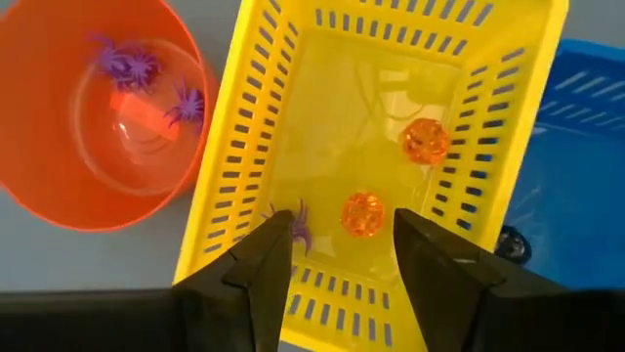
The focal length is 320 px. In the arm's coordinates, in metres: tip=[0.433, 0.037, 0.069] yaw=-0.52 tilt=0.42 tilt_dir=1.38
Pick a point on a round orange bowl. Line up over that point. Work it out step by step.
Round orange bowl: pixel (59, 147)
Where the gripper would land: (345, 216)
Gap right in the image ≈ -0.164 m
Gap up in the image ≈ 0.037 m
Image right, in the arm's axes = (cos(yaw), sin(yaw)) = (cos(-0.52), sin(-0.52)) = (0.868, -0.497)
Image up, in the arm's axes = (-sin(yaw), cos(yaw)) = (0.497, 0.868)
Move = gap right · image right + gap up · image up = -0.164 · (0.868, -0.497) + 0.037 · (0.497, 0.868) = (-0.124, 0.114) m
Target = tip + move = (0.433, 0.037) + (-0.124, 0.114) = (0.309, 0.151) m
Length of the move = √((-0.124)² + 0.114²) = 0.168 m
Lined up to begin with (within 0.02 m)? 0.168 ≥ 0.02, so no
